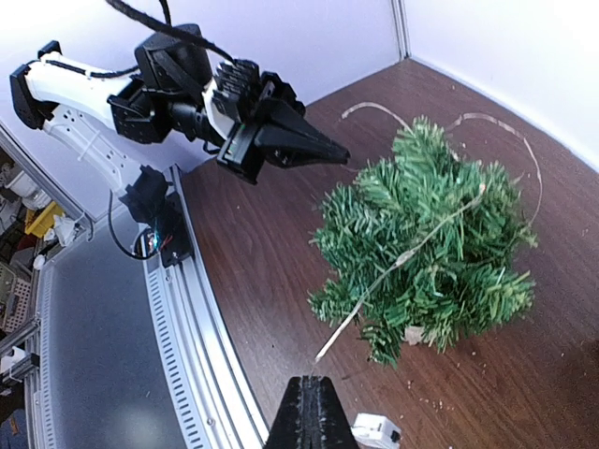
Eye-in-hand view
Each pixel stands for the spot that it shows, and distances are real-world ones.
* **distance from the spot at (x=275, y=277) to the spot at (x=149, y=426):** 12.7 in
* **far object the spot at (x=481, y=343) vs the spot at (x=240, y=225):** the spot at (x=240, y=225)
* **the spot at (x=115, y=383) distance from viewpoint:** 17.3 in
